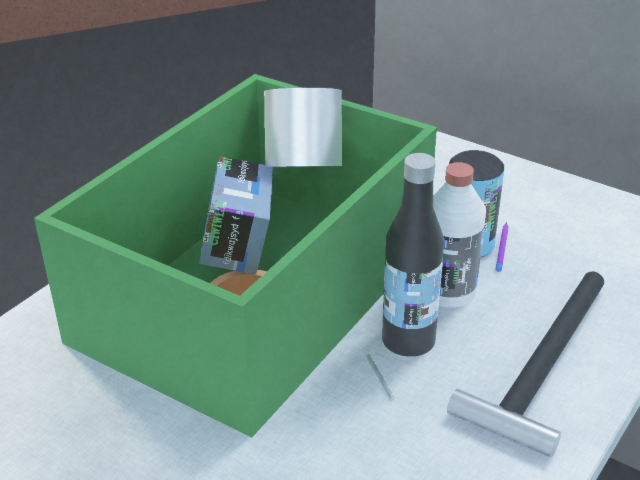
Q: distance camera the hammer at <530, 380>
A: 38.3 inches
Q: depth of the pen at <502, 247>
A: 46.7 inches
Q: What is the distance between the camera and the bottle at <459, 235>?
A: 41.1 inches
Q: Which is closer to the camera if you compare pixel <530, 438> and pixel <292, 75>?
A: Pixel <530, 438>
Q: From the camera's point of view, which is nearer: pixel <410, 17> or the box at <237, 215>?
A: The box at <237, 215>
